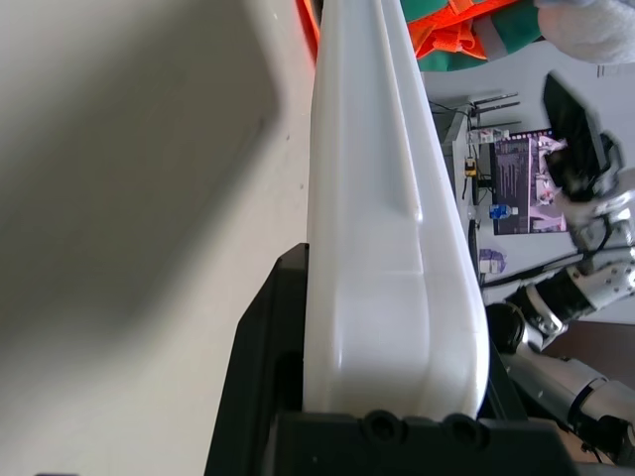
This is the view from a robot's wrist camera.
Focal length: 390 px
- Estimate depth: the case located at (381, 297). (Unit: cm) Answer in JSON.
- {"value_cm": 7.4}
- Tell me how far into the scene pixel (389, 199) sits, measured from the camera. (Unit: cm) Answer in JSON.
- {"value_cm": 8.8}
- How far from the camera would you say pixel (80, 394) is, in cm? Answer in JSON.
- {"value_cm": 13.8}
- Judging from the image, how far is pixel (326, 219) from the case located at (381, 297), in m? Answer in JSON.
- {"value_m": 0.022}
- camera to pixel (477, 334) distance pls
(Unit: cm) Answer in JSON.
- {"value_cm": 7.2}
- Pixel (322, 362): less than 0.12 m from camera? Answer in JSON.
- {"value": true}
